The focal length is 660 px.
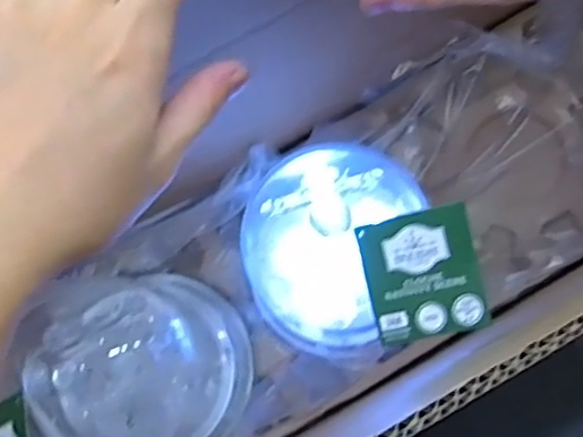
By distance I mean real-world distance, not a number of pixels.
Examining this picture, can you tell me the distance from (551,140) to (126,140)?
0.446 metres

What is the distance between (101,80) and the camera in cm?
22.2

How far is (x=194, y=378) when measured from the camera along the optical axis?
52.8 cm

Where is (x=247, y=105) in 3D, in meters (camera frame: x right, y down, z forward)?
(-0.032, -0.085, 0.513)

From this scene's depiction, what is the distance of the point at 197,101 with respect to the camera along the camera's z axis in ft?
0.860

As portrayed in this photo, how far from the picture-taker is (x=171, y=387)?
523 millimetres

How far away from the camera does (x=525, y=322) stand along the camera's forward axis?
50.3cm

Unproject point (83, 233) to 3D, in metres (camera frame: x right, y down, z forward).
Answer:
(-0.068, 0.005, 0.227)

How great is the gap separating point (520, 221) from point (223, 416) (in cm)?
29.3

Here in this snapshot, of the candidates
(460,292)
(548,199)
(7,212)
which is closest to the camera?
(7,212)

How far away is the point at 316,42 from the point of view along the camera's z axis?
0.498 meters

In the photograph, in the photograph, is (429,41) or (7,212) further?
(429,41)

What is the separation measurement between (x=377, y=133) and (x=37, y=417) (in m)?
0.335

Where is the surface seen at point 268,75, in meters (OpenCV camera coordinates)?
(-0.015, -0.107, 0.506)

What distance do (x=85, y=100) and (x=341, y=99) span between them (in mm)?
331

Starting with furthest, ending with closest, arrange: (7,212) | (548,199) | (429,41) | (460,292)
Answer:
(548,199)
(429,41)
(460,292)
(7,212)

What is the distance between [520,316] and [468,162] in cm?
15.3

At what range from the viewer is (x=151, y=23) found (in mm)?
230

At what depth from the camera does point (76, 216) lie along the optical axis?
0.223m

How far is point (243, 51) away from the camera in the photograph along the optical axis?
49.1 cm

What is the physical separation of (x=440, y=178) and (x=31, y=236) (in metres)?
0.437

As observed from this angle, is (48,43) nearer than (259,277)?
Yes

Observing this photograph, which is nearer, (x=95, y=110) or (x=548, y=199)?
(x=95, y=110)
